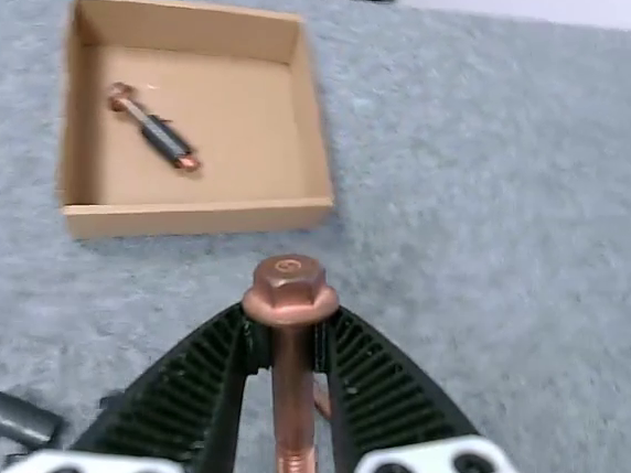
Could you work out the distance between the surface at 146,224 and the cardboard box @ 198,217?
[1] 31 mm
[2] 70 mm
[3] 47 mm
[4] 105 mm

[1] 31 mm

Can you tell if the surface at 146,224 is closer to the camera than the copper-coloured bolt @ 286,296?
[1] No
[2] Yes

[1] No

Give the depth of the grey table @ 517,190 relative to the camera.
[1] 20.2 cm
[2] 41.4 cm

[2] 41.4 cm

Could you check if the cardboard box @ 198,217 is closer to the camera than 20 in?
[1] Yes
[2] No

[1] Yes

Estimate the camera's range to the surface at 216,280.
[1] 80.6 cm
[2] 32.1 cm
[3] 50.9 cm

[2] 32.1 cm

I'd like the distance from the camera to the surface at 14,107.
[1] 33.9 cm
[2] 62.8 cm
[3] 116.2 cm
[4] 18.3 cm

[1] 33.9 cm

